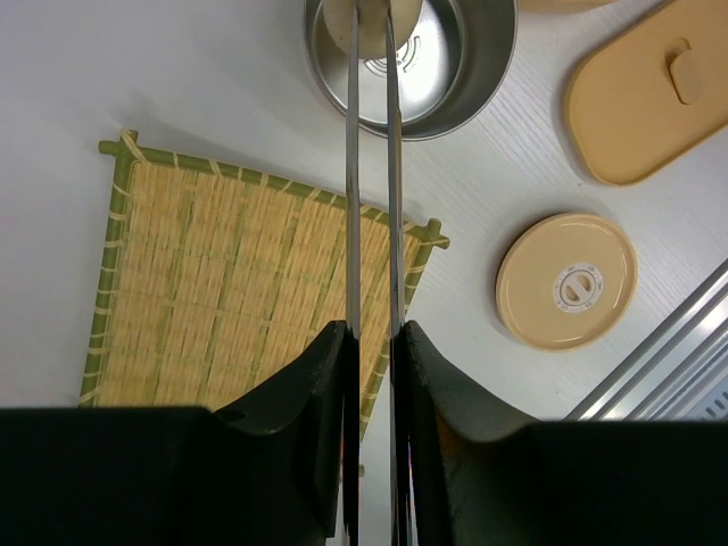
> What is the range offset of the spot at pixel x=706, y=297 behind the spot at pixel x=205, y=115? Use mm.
around 109 mm
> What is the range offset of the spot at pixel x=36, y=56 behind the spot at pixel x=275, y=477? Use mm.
around 204 mm
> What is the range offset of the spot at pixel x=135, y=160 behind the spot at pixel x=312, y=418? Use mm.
around 184 mm
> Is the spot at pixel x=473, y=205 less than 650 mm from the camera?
yes
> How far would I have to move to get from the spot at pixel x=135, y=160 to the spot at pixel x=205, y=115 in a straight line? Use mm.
around 52 mm
